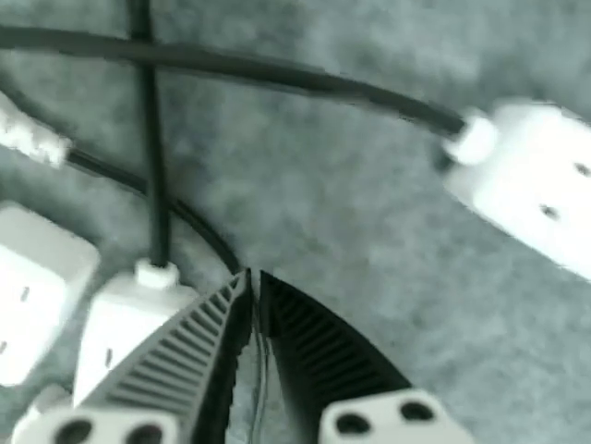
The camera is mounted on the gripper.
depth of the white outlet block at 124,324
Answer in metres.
0.108
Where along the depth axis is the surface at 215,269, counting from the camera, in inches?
4.5
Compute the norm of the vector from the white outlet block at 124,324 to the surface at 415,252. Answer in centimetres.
7.8
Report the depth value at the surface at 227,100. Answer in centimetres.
9.4
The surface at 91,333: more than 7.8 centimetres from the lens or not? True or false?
true
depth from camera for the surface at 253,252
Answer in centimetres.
11.1
